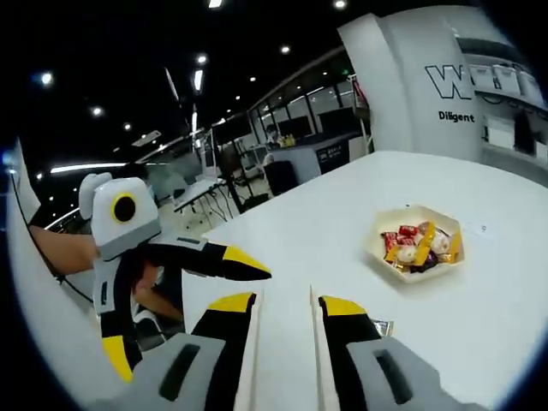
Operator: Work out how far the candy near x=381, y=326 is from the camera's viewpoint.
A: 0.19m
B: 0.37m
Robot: A
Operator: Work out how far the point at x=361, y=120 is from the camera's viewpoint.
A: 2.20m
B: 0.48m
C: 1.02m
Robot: A
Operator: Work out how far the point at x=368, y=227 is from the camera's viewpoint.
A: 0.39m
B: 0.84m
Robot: A
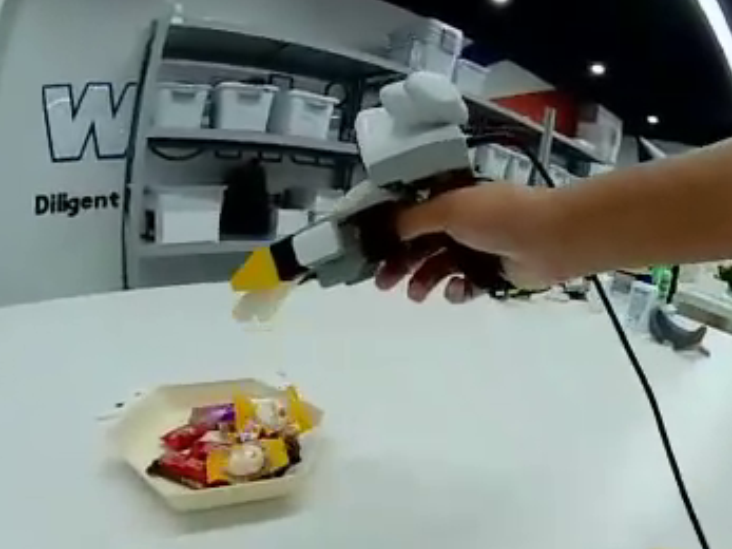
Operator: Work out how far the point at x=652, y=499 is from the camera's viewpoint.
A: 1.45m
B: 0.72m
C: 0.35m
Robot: C
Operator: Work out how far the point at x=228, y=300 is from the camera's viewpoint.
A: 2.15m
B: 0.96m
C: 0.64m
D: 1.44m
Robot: B
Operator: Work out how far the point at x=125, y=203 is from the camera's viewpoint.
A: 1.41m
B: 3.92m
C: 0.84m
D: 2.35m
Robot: D
